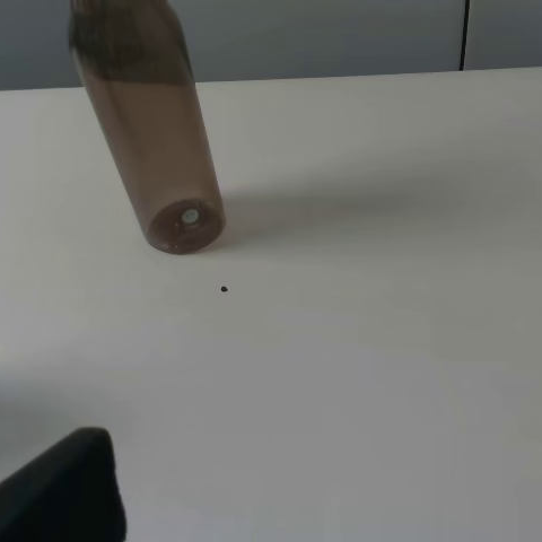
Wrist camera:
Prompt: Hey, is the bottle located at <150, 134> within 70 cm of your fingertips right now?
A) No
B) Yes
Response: B

